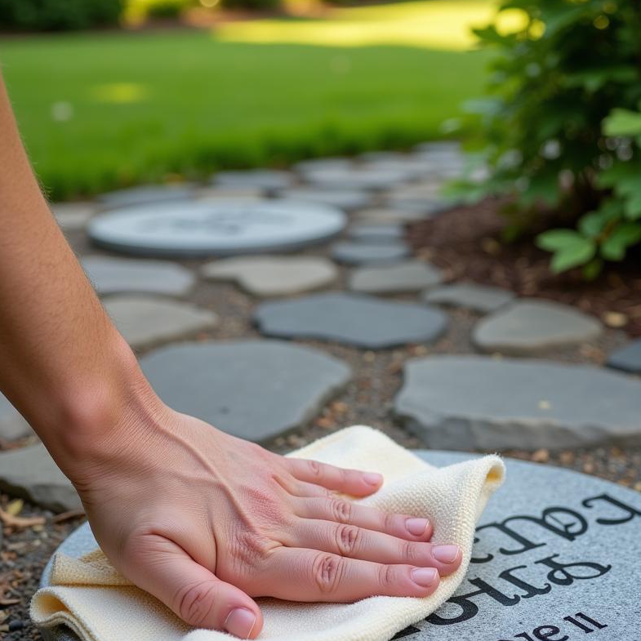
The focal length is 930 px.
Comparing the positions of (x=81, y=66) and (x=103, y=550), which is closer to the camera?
(x=103, y=550)

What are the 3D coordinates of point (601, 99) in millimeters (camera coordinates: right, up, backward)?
(857, 674, -2850)

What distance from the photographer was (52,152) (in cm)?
479

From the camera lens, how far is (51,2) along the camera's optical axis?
696 inches

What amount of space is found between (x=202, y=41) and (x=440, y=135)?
9910 millimetres

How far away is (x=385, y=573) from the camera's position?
117 centimetres

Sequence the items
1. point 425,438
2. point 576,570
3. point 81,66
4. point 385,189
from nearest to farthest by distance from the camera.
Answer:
point 576,570, point 425,438, point 385,189, point 81,66

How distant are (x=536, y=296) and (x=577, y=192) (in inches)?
23.3

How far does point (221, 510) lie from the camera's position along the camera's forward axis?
1.19m

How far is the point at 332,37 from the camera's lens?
1480cm

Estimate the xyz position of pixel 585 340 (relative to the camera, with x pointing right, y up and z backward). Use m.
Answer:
(0.70, -0.05, -2.45)

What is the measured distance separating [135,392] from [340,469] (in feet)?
1.21

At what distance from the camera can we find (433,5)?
2265 cm

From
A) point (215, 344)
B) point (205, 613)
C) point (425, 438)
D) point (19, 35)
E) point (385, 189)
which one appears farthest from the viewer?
point (19, 35)

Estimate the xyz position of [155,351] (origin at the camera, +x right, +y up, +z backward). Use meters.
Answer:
(-0.42, -0.08, -2.41)

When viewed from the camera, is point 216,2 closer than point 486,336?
No

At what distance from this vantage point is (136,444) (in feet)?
3.87

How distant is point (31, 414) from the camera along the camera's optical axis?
1.11 meters

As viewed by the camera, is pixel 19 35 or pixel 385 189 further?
pixel 19 35

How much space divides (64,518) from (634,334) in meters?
1.59

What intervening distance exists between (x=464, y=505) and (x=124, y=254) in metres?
2.36

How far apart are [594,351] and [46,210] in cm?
167

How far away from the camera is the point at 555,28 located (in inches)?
97.3
